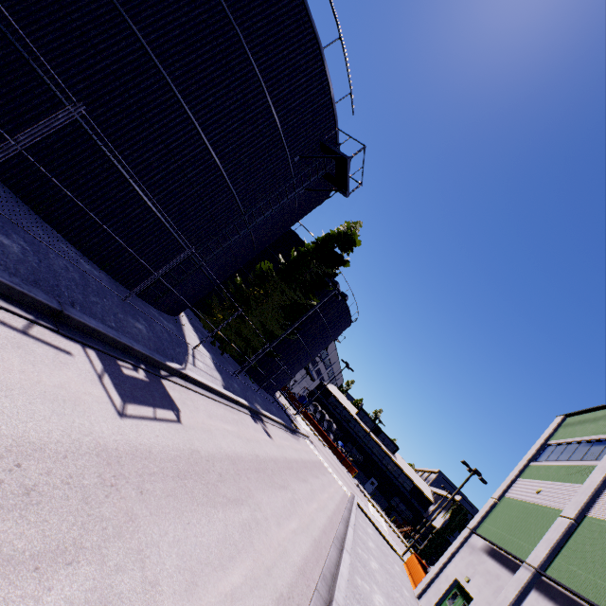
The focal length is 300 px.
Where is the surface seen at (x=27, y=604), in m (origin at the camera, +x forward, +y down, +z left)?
(2.51, 2.49, 2.27)

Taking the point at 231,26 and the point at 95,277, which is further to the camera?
the point at 231,26

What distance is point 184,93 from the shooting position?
10.5 metres

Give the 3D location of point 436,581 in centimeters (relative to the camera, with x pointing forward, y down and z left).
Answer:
(1762, 1622, -779)

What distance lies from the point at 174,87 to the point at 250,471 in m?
13.0

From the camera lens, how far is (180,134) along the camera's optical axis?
35.8 feet

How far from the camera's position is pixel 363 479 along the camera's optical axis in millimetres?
59781

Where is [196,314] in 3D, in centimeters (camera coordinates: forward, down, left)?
(2720, 106, 956)

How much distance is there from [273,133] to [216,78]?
2849 millimetres

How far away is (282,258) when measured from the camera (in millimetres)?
28875

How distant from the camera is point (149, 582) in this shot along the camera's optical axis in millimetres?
3621

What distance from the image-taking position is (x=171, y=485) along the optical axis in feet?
17.9

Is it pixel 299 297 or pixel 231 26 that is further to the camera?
pixel 299 297

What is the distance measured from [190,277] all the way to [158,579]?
1269cm

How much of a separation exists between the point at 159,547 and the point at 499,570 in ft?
56.1

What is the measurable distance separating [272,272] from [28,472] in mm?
21259

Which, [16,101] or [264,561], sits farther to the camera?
[16,101]

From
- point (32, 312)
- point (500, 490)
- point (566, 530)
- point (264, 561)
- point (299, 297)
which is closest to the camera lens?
point (32, 312)

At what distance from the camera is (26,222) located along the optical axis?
8.39m

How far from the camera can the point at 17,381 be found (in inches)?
164

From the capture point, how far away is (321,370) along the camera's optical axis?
240 ft

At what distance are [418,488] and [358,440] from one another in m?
13.0

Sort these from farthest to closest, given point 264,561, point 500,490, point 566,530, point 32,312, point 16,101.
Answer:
1. point 500,490
2. point 566,530
3. point 16,101
4. point 264,561
5. point 32,312
